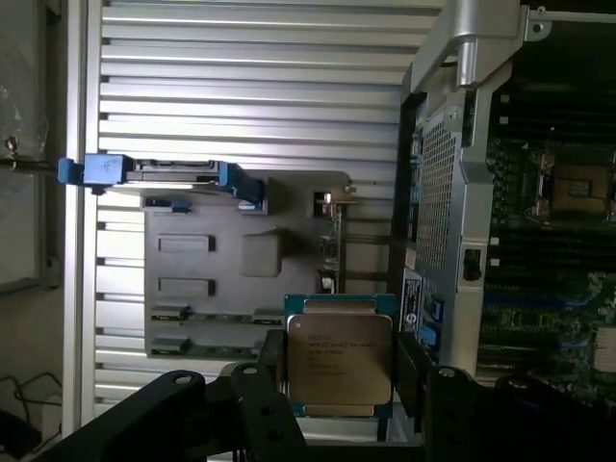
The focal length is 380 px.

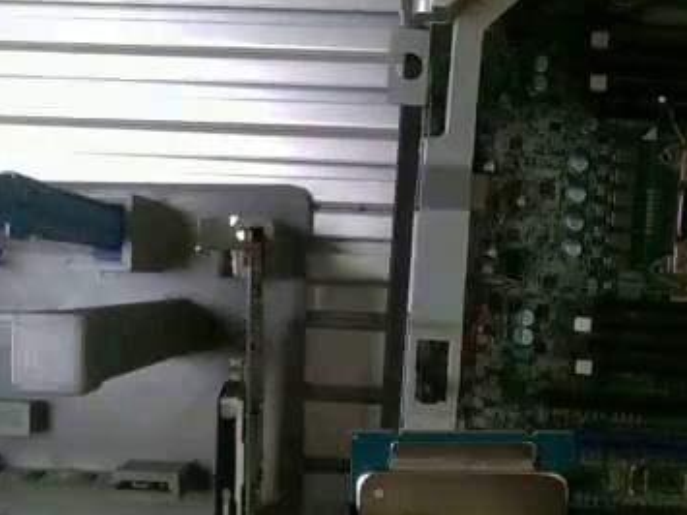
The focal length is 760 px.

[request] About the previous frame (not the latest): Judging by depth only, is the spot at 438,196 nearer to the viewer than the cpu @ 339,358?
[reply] No
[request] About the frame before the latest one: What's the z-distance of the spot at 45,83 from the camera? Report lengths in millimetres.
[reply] Approx. 1174 mm
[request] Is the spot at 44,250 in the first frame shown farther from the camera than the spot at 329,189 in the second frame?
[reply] Yes
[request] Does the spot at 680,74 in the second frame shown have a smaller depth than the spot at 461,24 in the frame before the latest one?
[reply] No
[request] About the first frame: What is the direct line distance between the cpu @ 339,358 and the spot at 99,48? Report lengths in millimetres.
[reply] Approx. 436 mm
